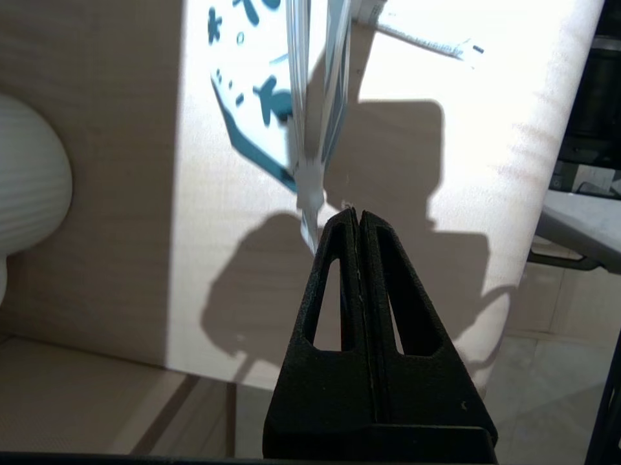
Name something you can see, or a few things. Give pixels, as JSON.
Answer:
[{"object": "printed bag", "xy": [310, 181]}]

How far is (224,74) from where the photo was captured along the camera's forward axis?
0.22 metres

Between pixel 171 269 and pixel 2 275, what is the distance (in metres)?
0.09

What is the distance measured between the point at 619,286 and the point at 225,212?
107.6 centimetres

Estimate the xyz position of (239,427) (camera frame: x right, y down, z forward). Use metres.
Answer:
(-0.215, 0.587, 1.247)

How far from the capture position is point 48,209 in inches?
9.18

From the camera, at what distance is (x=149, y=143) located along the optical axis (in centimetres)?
23.7

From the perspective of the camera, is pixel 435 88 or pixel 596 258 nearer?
pixel 435 88

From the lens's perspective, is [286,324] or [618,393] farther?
[618,393]

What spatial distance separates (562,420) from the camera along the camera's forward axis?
1.09 metres

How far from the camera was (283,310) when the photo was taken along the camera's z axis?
9.90 inches

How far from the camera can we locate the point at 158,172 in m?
0.24

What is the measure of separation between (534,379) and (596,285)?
28.9 cm

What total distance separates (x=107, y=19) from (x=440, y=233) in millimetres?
211

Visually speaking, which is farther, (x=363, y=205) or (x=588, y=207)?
(x=588, y=207)

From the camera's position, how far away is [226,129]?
0.749ft

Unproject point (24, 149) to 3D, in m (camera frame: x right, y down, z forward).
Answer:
(-0.146, -0.042, 0.215)

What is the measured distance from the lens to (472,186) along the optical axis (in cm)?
21.7
